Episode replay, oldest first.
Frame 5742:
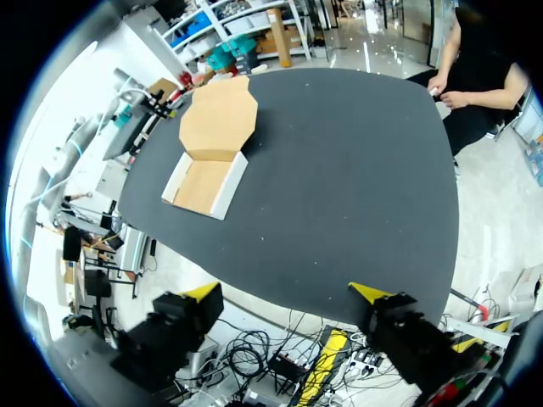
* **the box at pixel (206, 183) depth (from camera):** 39.5 cm
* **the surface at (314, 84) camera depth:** 41.7 cm
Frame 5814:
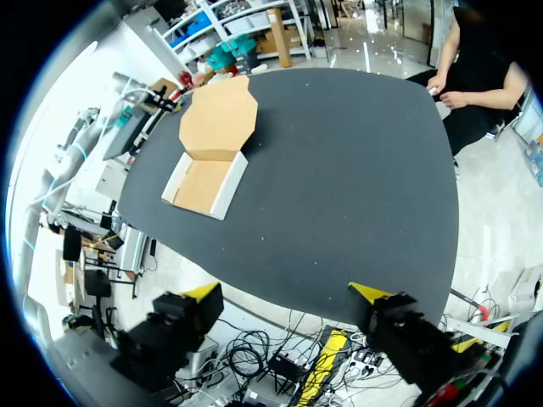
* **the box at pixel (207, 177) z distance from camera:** 39.8 cm
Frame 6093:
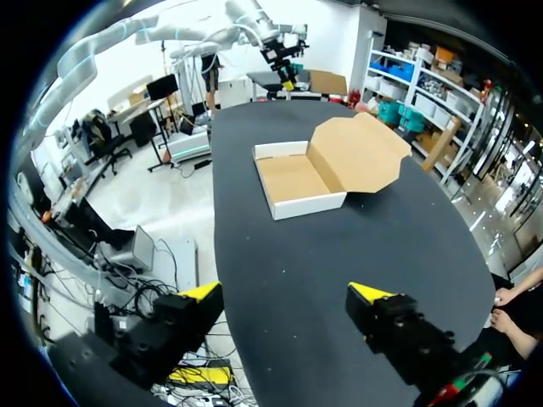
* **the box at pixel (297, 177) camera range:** 39.8 cm
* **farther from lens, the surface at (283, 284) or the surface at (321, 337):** the surface at (283, 284)
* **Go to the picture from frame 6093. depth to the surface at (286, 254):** 28.5 cm
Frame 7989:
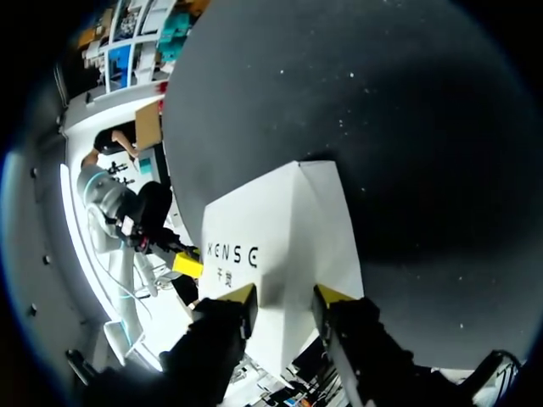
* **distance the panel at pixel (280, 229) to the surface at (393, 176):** 8.2 cm
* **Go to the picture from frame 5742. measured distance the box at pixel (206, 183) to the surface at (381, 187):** 38.2 cm
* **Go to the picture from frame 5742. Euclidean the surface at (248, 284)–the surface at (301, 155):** 27.0 cm
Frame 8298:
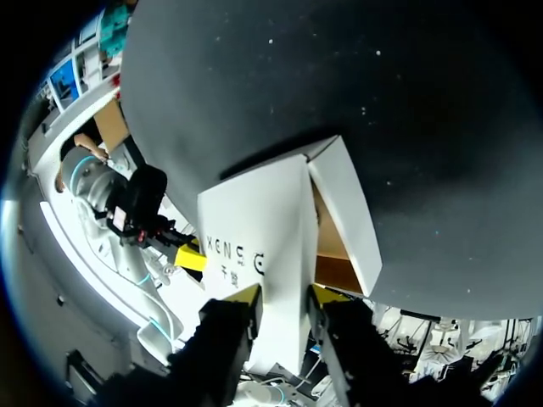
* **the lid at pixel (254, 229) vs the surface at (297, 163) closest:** the surface at (297, 163)
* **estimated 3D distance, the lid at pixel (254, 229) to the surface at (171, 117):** 24.1 cm
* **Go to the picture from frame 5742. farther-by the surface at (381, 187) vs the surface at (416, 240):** 4.4 cm
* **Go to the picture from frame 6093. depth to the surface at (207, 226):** 120.4 cm
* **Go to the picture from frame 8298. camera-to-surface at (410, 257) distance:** 13.2 cm
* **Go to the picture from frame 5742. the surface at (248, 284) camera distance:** 29.5 cm
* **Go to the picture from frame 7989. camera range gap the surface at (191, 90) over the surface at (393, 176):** 16.9 cm
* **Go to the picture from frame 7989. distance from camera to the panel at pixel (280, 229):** 10.5 cm
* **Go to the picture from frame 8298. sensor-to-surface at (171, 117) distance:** 20.7 cm
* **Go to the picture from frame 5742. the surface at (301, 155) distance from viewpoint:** 34.6 cm
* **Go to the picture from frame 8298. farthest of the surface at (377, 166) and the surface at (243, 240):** the surface at (243, 240)
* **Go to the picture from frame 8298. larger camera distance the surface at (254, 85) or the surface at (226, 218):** the surface at (226, 218)
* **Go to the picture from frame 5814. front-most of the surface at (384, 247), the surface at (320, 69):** the surface at (384, 247)
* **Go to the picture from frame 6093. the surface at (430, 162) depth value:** 168.9 cm
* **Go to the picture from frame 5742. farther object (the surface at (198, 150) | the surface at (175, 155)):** the surface at (175, 155)
